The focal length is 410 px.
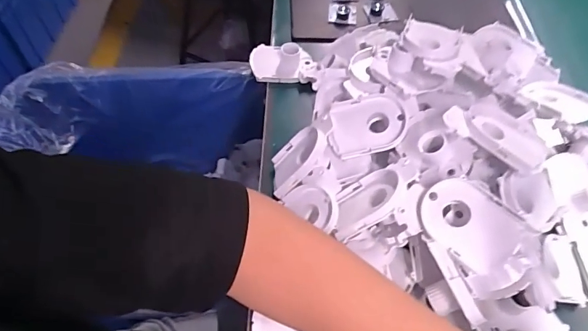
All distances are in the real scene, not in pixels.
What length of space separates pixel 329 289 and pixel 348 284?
0.013 m

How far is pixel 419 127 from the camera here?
44.5 cm

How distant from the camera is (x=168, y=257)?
0.274 metres

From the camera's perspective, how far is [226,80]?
0.780 m

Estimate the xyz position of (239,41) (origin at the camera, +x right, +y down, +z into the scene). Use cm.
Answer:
(-21.8, -49.2, 163.9)

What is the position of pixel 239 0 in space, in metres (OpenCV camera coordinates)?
(-0.160, -0.488, 1.219)

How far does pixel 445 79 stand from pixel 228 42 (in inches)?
52.63

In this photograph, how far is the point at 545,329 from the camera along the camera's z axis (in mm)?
388

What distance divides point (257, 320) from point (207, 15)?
1.408 m

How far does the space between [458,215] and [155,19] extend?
1.563 meters

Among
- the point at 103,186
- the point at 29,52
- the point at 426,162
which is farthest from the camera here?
the point at 29,52

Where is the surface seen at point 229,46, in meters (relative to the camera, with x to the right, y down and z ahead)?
(-0.263, -0.483, 1.666)

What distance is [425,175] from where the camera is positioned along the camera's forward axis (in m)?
0.410

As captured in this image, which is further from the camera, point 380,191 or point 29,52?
point 29,52

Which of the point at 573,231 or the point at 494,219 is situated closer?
the point at 494,219

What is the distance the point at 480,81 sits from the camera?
450 millimetres

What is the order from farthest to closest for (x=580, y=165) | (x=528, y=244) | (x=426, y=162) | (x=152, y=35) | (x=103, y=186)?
(x=152, y=35) → (x=580, y=165) → (x=426, y=162) → (x=528, y=244) → (x=103, y=186)

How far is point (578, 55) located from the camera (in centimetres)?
152.6

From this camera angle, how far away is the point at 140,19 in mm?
1671

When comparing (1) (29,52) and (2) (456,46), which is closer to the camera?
(2) (456,46)

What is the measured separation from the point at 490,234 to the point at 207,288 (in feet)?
0.815

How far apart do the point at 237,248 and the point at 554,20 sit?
1734 millimetres

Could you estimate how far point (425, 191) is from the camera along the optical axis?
1.244 ft
